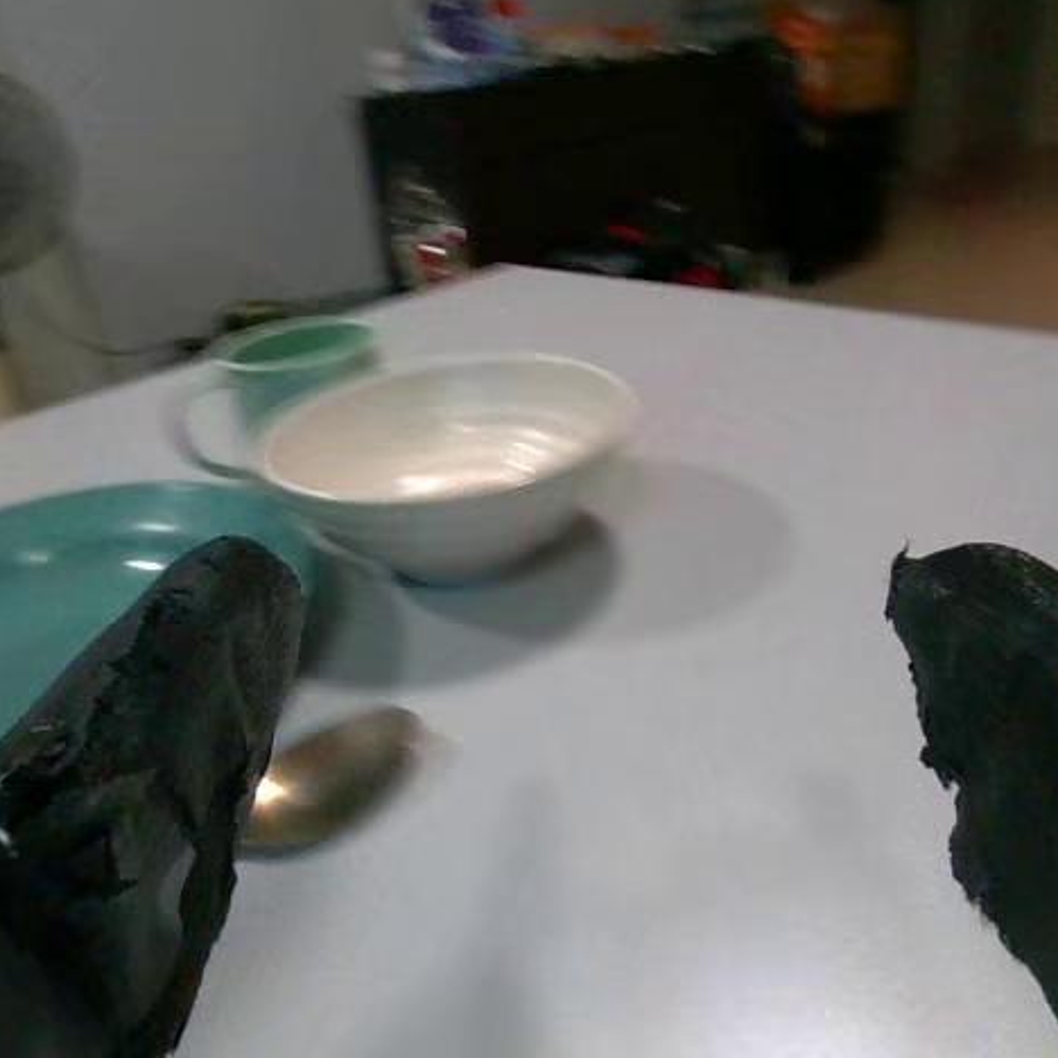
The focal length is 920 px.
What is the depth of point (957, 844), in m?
0.089
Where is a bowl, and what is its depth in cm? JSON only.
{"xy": [437, 469], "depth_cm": 41.7}
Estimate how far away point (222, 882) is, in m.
0.076
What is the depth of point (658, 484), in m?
0.427
